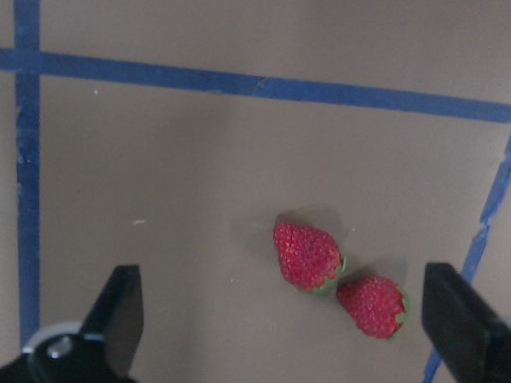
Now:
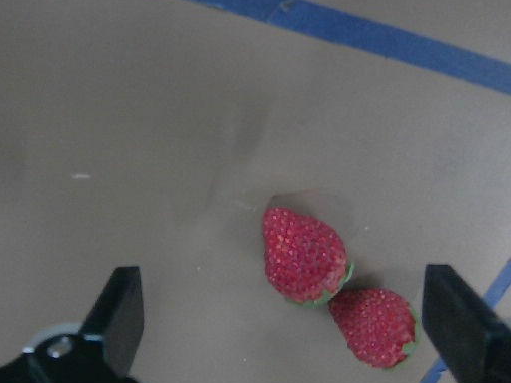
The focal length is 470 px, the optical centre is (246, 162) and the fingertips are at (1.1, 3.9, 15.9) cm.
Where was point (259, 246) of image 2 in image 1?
[274, 253]
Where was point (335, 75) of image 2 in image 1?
[306, 122]
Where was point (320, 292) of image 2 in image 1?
[323, 279]
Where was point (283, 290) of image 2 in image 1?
[295, 282]
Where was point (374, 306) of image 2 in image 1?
[370, 289]
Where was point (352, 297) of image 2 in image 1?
[353, 286]
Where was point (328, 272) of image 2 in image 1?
[326, 263]
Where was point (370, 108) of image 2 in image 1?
[336, 141]
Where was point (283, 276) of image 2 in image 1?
[293, 271]
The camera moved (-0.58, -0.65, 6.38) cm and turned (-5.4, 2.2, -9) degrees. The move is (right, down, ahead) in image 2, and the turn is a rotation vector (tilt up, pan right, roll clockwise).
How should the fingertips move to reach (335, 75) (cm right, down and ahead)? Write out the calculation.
Match in image 1: (306, 122)
Lens distortion: small
Corrected for the turn = (306, 122) rotated by (5.4, -2.2, 9) degrees = (297, 86)
Disparity in x = 297 - 335 = -38 px
Pixels from centre = 297 - 246 = 51 px
Depth = (focal length * move right - pixels from centre * move ahead) / disparity = (470 * (-0.58) - 51 * 6.38) / (-38) = (-272.6 - 325.38) / (-38) = -597.98 / (-38) = 15.7 cm
Right of the camera = (x - centre x) * depth / focal length = (335 - 246) * 15.7 / 470 = 3.0 cm
Down from the camera = (y - centre y) * depth / focal length = (75 - 162) * 15.7 / 470 = -2.9 cm
From the fingertips = (right, down, depth) - fingertips = (3.0, -2.9, 15.7) - (1.1, 3.9, 15.9) = (1.9, -6.8, -0.2) cm
Between the fingers? no
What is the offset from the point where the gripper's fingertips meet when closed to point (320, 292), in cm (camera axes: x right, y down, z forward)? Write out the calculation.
Match in image 1: (323, 279)
Lens distortion: small
Corrected for the turn = (323, 279) rotated by (5.4, -2.2, 9) degrees = (288, 241)
Disparity in y = 241 - 292 = -51 px
Pixels from centre = 241 - 162 = 79 px
Depth = (focal length * move down - pixels from centre * move ahead) / disparity = (470 * (-0.65) - 79 * 6.38) / (-51) = (-305.5 - 504.02) / (-51) = -809.52 / (-51) = 15.9 cm
Right of the camera = (x - centre x) * depth / focal length = (320 - 246) * 15.9 / 470 = 2.5 cm
Down from the camera = (y - centre y) * depth / focal length = (292 - 162) * 15.9 / 470 = 4.4 cm
From the fingertips = (right, down, depth) - fingertips = (2.5, 4.4, 15.9) - (1.1, 3.9, 15.9) = (1.4, 0.5, 0.0) cm
Between the fingers? yes
